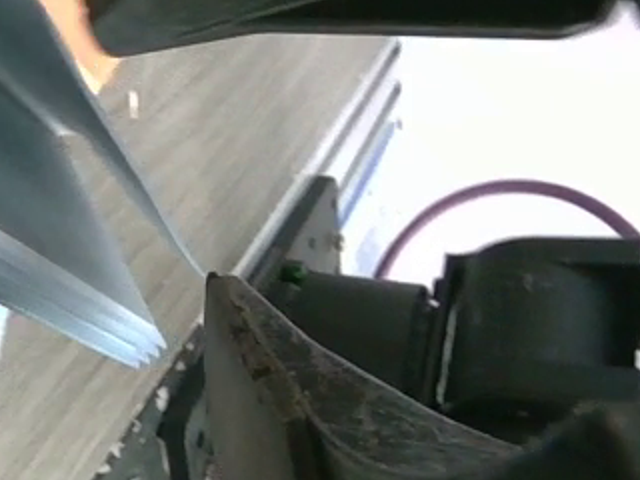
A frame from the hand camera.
**Question:** Where along the depth axis is the spot at column 237, row 71, counting from the camera? Measure in inches. Tell me briefly.
**Answer:** About 13 inches.

**Question:** Where along the depth axis is the spot at column 443, row 373, counting from the camera? Measure in inches. Tell me briefly.
**Answer:** About 14 inches.

**Question:** Where along the depth axis is the spot at column 119, row 97, counting from the camera? Measure in inches. Tell me briefly.
**Answer:** About 10 inches.

**Question:** Where along the depth axis is the spot at column 27, row 363, counting from the camera? Measure in inches. Tell me briefly.
**Answer:** About 8 inches.

**Question:** Where along the depth axis is the spot at column 307, row 39, counting from the camera? Measure in inches. Tell me briefly.
**Answer:** About 17 inches.

